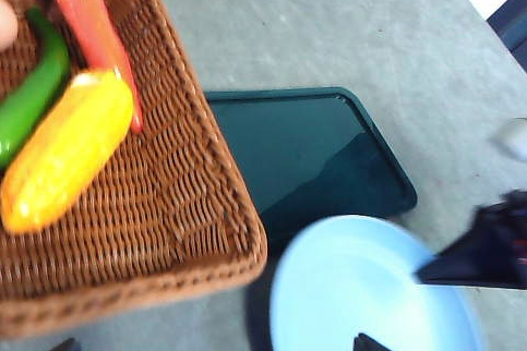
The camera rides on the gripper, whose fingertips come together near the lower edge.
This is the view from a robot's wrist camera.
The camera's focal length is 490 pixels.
the corn at 67,148 offset from the fingertips along pointing direction: 19.6 centimeters.
fingertips to the brown wicker basket at 201,242: 22.7 centimeters.
three-part fingertip move to the carrot at 96,34: Left by 9.2 centimeters, up by 7.9 centimeters and forward by 29.5 centimeters.
lateral gap from the gripper to the green pepper at 20,111: Left by 12.8 centimeters.
jaw tip to the plate at 363,317 distance: 32.0 centimeters.
fingertip centering move for the corn at 67,148: Left by 9.4 centimeters and up by 1.2 centimeters.
side shift to align with the flat black tray at 309,154: Right by 9.0 centimeters.
